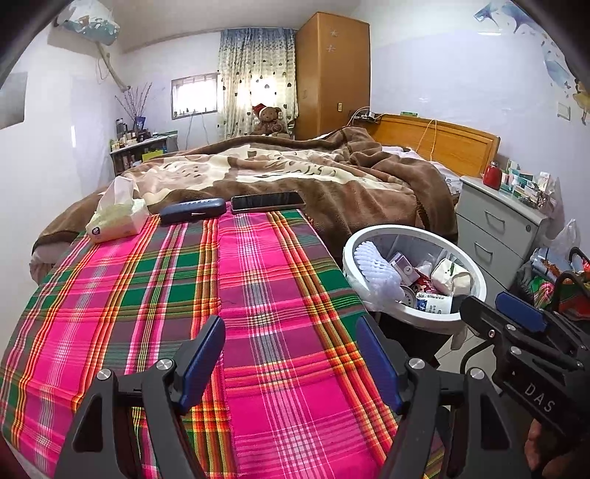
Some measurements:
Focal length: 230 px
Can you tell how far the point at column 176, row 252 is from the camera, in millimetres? Approx. 335 mm.
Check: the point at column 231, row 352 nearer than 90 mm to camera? No.
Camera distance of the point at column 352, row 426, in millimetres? Approx. 137 mm.
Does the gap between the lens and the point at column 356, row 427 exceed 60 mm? Yes.
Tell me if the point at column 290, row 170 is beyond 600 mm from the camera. Yes.
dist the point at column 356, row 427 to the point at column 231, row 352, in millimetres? Approx. 130 mm.
